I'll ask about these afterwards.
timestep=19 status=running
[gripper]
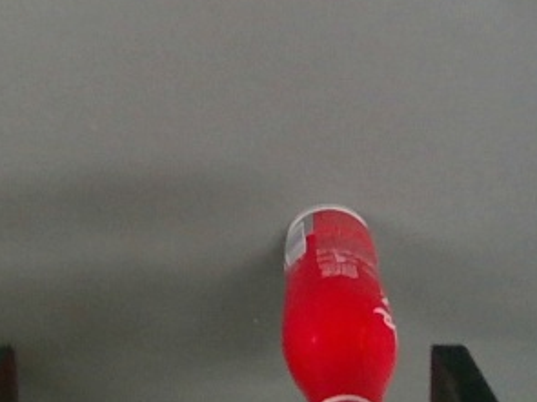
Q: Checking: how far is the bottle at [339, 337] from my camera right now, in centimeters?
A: 27.8 centimetres
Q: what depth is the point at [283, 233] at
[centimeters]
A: 41.6 centimetres
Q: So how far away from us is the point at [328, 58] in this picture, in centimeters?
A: 38.0 centimetres
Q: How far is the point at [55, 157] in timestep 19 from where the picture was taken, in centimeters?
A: 40.1 centimetres
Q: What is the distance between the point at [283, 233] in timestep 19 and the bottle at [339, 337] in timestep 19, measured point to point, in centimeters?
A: 14.3 centimetres
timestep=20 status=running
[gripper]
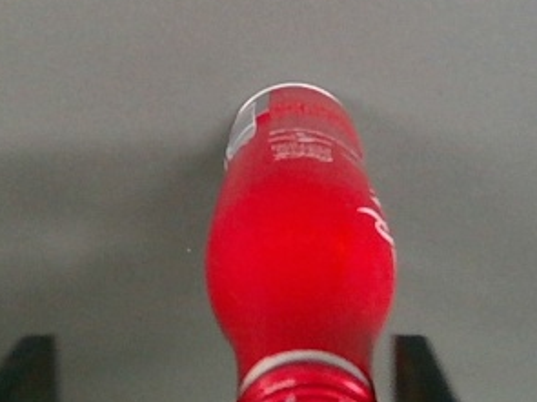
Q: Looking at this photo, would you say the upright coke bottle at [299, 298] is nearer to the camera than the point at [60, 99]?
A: Yes
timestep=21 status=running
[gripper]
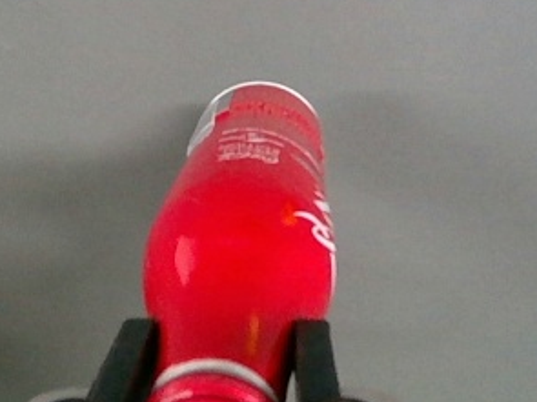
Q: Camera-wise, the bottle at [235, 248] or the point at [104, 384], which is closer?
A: The point at [104, 384]
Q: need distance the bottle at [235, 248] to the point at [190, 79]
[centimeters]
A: 21.7 centimetres
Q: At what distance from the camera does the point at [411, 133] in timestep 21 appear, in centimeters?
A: 37.2 centimetres
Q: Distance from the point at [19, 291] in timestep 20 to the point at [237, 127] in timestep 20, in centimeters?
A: 13.2 centimetres
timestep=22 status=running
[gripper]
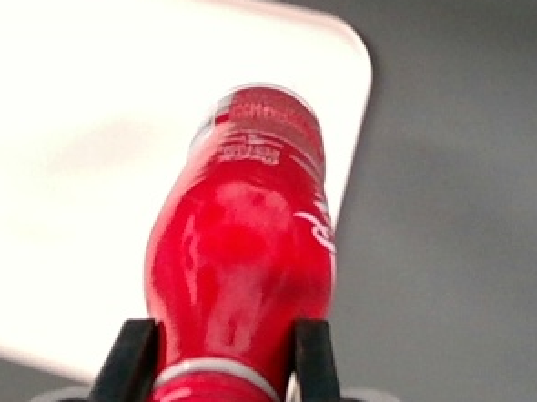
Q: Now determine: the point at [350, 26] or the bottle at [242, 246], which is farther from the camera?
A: The point at [350, 26]
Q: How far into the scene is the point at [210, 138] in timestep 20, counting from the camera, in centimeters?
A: 29.1 centimetres
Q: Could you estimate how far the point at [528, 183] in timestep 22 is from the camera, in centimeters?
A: 42.8 centimetres
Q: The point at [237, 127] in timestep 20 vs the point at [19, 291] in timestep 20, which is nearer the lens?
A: The point at [237, 127] in timestep 20
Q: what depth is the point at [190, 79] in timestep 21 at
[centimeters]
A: 35.5 centimetres
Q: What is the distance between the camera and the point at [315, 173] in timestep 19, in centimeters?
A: 40.3 centimetres
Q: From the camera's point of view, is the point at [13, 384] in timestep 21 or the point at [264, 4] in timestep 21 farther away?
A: The point at [13, 384] in timestep 21
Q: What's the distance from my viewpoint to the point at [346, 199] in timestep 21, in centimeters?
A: 38.5 centimetres
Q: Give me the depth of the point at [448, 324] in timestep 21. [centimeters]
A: 41.6 centimetres
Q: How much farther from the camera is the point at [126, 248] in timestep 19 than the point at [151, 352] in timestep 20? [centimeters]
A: 9.1 centimetres
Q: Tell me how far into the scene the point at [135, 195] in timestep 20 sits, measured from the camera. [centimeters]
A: 30.0 centimetres
